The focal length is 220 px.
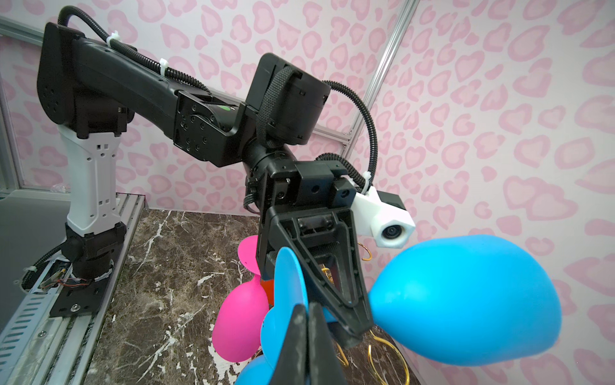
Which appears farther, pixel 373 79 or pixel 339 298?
pixel 373 79

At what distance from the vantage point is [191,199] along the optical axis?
834 mm

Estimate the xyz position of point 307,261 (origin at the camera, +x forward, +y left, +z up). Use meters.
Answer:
(0.140, -0.002, -0.041)

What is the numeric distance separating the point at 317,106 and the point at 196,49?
61.8 centimetres

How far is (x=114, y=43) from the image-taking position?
256mm

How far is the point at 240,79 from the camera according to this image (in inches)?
27.52

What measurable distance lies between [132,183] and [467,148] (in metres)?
1.04

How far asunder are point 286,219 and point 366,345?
614 millimetres

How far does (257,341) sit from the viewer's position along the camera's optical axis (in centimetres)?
33.1

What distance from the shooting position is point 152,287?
519 millimetres

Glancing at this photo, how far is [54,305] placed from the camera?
1.352 feet

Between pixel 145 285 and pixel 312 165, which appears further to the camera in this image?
pixel 145 285

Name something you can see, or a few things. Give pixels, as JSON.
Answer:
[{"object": "wine glass rack", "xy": [389, 346]}]

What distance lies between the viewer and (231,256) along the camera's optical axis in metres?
0.68

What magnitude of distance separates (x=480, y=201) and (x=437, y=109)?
0.28m

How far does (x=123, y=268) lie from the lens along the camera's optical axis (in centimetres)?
53.1

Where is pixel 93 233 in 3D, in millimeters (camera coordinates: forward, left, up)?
(422, 416, -74)

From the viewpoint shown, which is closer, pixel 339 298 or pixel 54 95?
pixel 339 298
